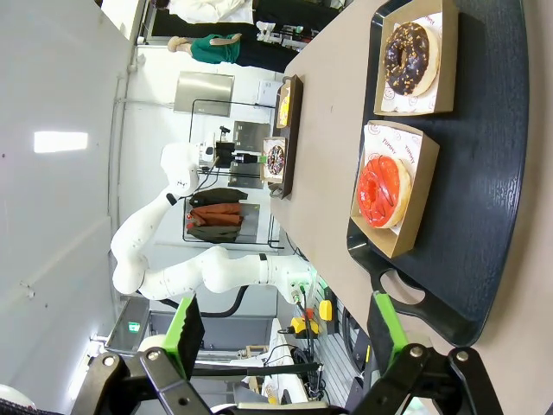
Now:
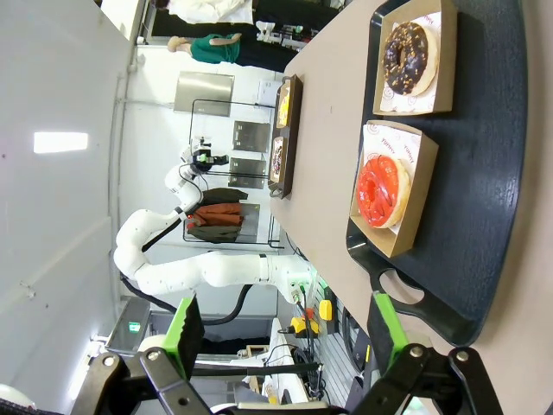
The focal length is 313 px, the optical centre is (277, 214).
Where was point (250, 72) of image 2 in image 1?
[250, 72]
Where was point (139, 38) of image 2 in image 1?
[139, 38]
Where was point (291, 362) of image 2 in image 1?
[291, 362]
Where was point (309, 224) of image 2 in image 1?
[309, 224]
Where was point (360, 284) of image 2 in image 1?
[361, 284]
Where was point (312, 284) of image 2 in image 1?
[312, 285]
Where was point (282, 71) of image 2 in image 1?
[282, 71]
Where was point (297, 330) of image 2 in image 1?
[297, 331]
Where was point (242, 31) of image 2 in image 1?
[242, 31]
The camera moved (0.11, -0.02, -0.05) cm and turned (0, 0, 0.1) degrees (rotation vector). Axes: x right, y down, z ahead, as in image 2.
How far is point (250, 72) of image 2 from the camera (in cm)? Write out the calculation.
Match in image 1: (250, 72)
Lens distortion: too large to triangulate
Depth by eye ~ 404.1 cm
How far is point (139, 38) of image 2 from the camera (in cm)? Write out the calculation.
Match in image 1: (139, 38)
Lens distortion: too large to triangulate
Depth by eye ~ 357.5 cm
